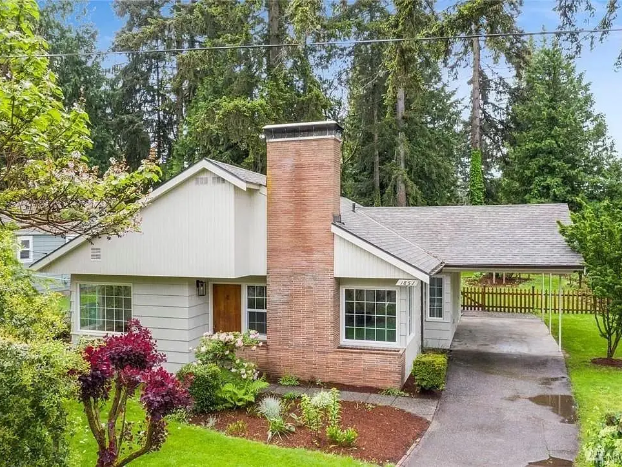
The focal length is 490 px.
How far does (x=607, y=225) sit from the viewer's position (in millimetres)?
12074

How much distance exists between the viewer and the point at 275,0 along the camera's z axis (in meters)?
23.9

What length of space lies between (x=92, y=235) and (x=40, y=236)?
1550 cm

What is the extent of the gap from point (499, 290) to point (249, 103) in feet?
46.6

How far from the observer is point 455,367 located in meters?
12.5

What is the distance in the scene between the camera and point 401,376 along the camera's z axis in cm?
1058

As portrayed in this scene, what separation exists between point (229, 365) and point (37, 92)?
19.9 feet

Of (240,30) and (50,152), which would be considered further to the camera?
(240,30)

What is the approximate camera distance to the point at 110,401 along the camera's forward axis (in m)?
10.0

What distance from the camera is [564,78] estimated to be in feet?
96.6

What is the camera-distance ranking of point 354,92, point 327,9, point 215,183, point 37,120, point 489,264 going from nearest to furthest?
1. point 37,120
2. point 215,183
3. point 489,264
4. point 327,9
5. point 354,92

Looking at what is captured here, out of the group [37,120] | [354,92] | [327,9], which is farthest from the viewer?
[354,92]

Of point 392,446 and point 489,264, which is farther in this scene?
point 489,264

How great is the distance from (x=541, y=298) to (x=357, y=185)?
12562 millimetres

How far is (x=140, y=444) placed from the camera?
5939 millimetres

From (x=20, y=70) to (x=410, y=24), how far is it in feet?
51.0

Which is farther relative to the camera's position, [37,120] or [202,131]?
[202,131]

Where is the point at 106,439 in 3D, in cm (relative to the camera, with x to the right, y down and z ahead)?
(-331, 333, 790)

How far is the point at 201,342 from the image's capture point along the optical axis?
1021 cm

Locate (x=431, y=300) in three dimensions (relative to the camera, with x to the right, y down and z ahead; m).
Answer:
(3.59, 1.98, 14.53)

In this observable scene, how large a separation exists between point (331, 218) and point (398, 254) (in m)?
1.73

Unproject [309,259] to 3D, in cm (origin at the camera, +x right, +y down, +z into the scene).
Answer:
(-4, 62, 1136)

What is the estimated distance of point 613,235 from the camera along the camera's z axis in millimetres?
11941
